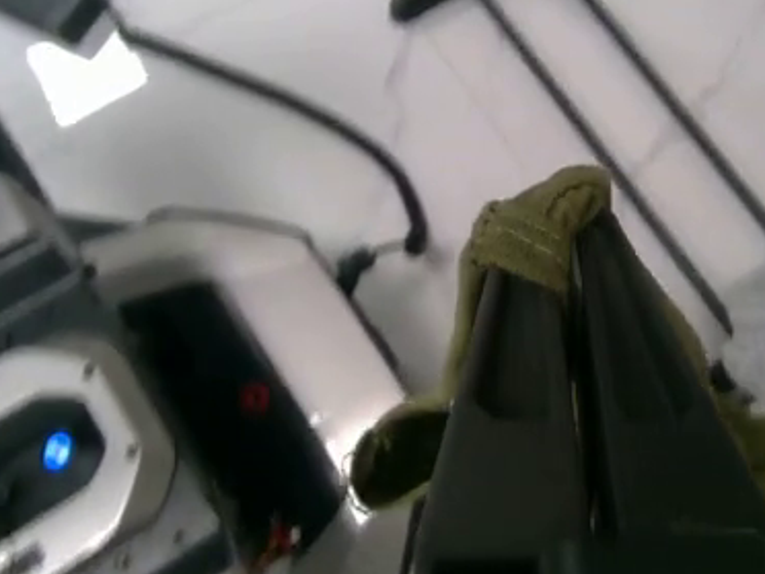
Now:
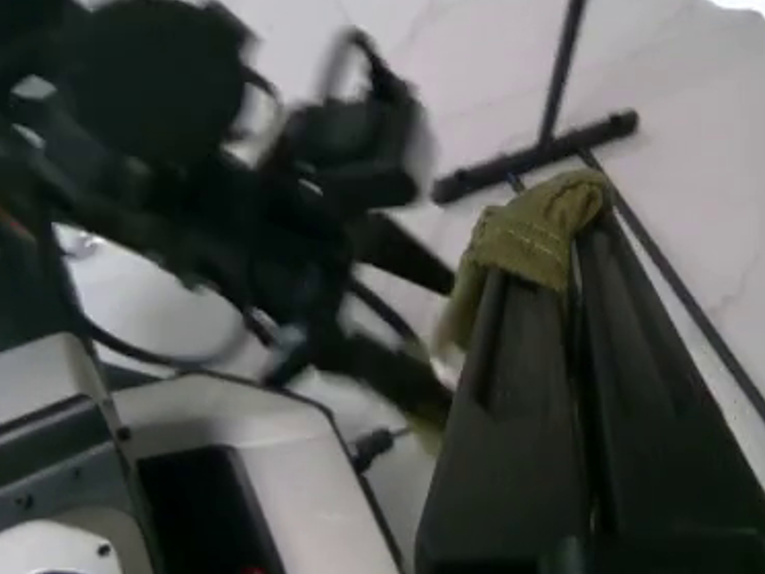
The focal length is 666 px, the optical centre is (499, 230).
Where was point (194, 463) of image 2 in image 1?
[180, 300]
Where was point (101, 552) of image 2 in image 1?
[87, 372]
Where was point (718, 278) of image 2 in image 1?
[697, 71]
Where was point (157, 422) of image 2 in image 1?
[134, 265]
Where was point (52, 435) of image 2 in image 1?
[14, 275]
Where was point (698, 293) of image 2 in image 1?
[676, 88]
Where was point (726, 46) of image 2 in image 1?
out of view
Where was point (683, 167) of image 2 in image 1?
out of view
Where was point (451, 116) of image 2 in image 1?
out of view
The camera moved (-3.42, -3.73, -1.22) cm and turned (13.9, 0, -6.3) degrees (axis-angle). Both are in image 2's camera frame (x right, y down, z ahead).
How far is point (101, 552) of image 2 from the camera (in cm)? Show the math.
In image 1: (87, 372)
Lens distortion: small
With the camera's turn undone = (87, 372) rotated by (-13.9, 0, 6.3) degrees = (31, 501)
Parallax in x = 31 − 101 = -70 px
Pixels from centre = 31 − 499 = -468 px
Depth = (focal length × move right − pixels from centre × move ahead) / parallax = (666 × (-3.42) − (-468) × (-1.22)) / (-70) = (-2277.72 − 570.96) / (-70) = -2848.68 / (-70) = 40.7 cm
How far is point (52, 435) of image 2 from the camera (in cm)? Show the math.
In image 1: (14, 275)
Lens distortion: too large to triangulate
Depth by eye ≈ 43.1 cm
